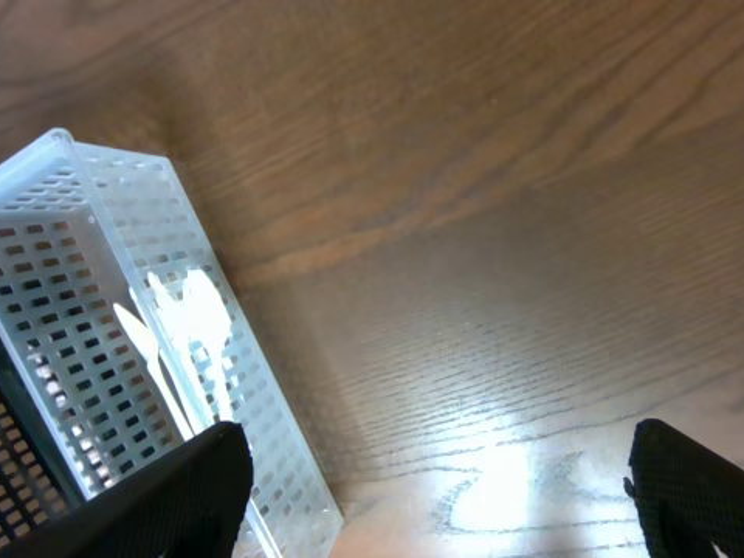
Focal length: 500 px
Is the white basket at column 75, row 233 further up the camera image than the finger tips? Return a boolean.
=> true
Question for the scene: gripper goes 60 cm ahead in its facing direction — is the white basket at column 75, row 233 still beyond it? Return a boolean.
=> false
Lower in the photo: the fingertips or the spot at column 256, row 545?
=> the spot at column 256, row 545
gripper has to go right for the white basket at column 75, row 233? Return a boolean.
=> false
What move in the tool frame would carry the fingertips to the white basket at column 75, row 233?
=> 28.5 cm to the left; 6.2 cm down; 30.1 cm forward
